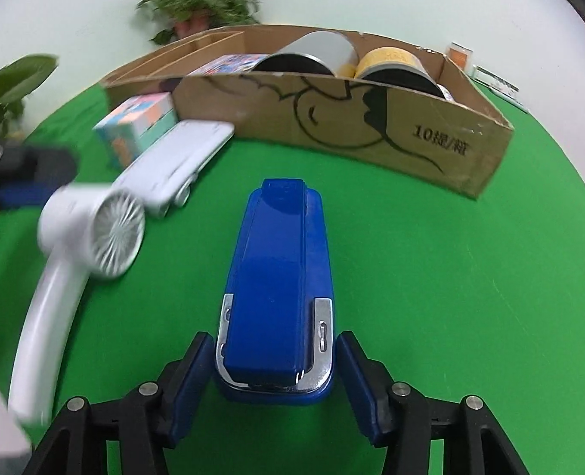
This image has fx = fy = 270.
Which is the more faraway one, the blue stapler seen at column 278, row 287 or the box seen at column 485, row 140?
The box.
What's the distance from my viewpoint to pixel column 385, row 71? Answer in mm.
164 mm.
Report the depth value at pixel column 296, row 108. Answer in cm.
19.6 cm.
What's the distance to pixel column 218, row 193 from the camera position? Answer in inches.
7.7 in.
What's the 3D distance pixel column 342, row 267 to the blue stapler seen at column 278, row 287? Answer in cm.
7.0 cm.
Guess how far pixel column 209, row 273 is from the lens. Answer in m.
0.153 m.
